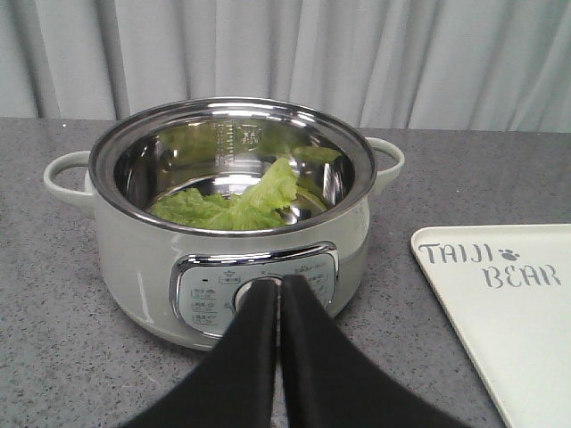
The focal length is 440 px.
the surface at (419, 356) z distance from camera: 37.1 cm.
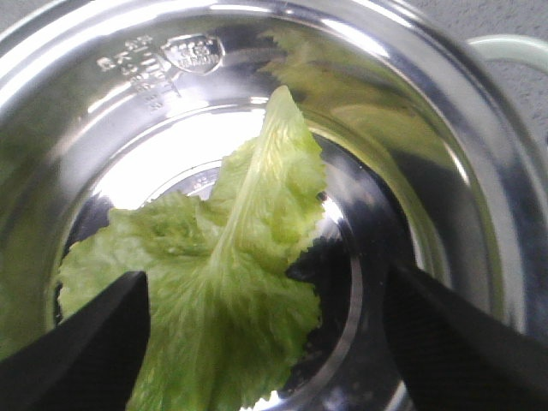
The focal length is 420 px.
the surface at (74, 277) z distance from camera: 22.3 cm.
